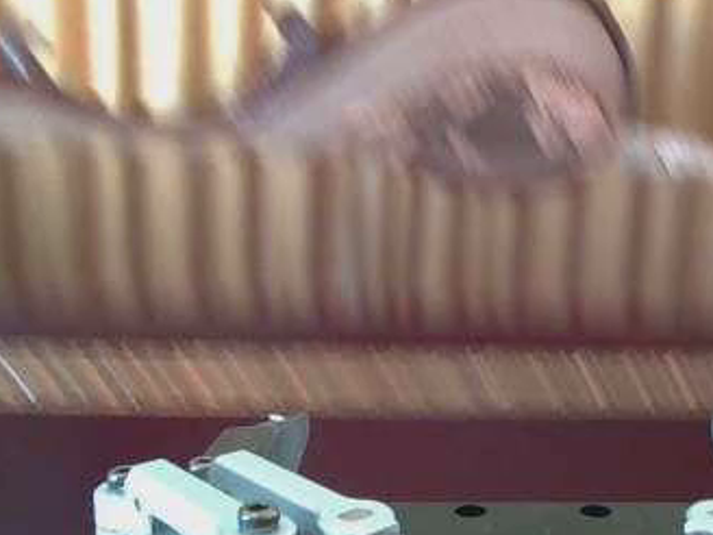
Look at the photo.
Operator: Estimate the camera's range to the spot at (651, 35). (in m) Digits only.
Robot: 2.43
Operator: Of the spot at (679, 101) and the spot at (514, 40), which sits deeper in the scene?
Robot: spot at (679, 101)
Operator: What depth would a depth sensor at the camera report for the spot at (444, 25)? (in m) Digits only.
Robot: 1.87
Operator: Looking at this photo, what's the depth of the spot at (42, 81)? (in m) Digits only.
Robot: 1.98
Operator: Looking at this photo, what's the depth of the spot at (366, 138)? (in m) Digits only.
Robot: 1.72
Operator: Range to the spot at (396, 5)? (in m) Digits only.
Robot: 1.92
